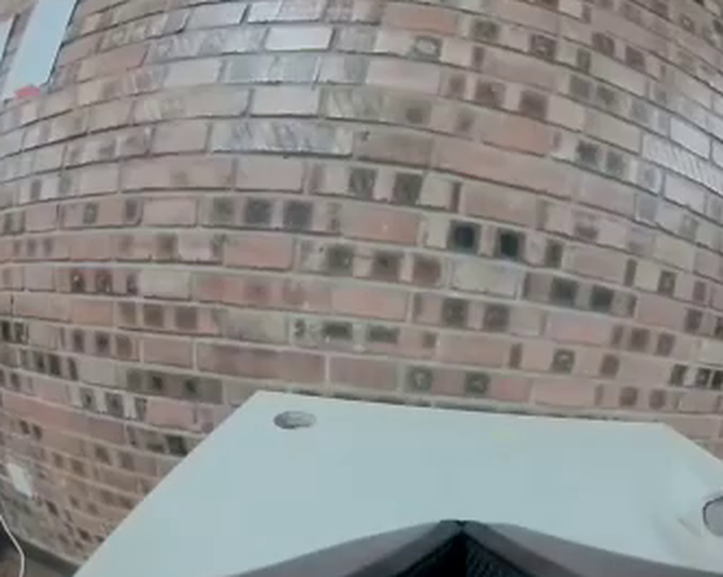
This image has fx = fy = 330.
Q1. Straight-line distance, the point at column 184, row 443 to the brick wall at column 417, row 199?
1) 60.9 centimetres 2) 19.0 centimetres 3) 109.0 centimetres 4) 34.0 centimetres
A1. 1

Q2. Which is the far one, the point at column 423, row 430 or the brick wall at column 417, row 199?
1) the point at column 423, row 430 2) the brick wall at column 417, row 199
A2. 2

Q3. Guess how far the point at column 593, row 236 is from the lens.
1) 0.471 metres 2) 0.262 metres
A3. 1

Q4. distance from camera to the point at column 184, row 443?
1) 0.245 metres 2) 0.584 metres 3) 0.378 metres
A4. 2

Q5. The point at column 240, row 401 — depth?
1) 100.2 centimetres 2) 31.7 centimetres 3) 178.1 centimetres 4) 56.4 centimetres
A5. 4

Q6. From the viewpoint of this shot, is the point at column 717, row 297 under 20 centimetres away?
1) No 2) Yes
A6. 1

